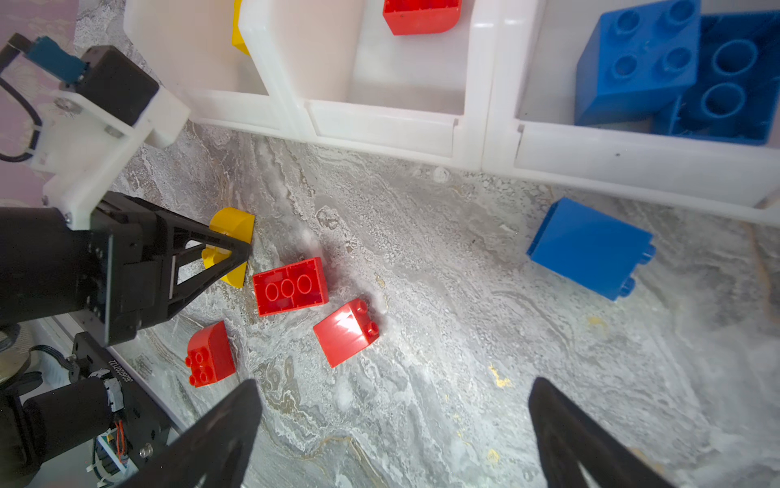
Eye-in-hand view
From the fingertips, the distance to the red lego seen at (291, 287) comes to 5.5 in.
Distance from the claw tips to the blue lego seen at (589, 246) is estimated at 4.2 in.
The horizontal offset in the image from the tool tip to the blue brick seen at (713, 120) is 5.4 in to the right.
Measured along the approach axis, the fingertips are short of the blue brick seen at (713, 120) by 2.4 in.
The vertical component of the blue brick seen at (713, 120)'s offset from the gripper axis, in the wrist image, is 3.0 in up.
